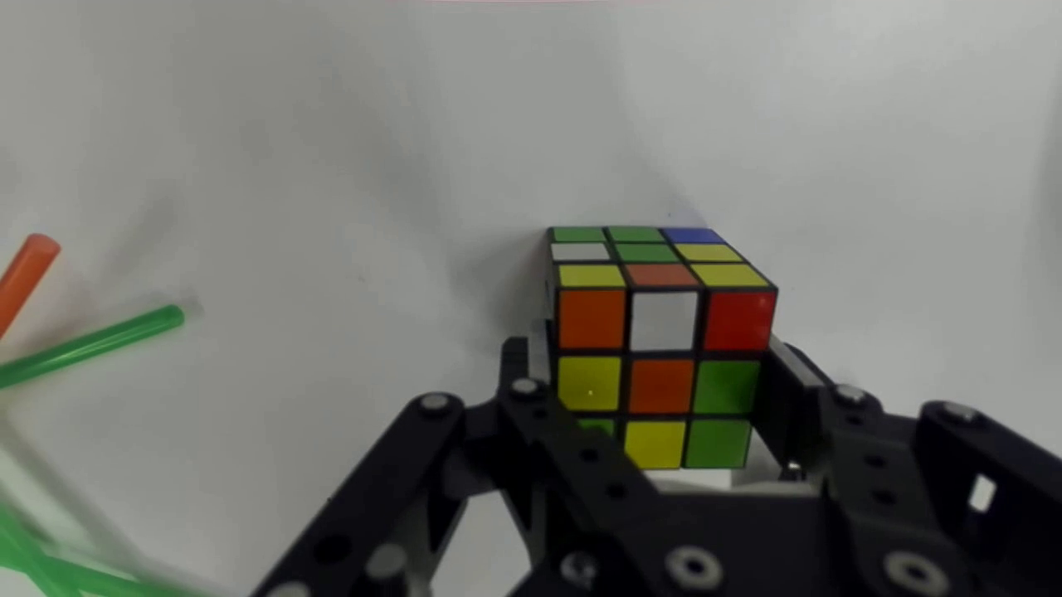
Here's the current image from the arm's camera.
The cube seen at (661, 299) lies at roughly six inches from the camera.
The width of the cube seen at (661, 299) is two inches.
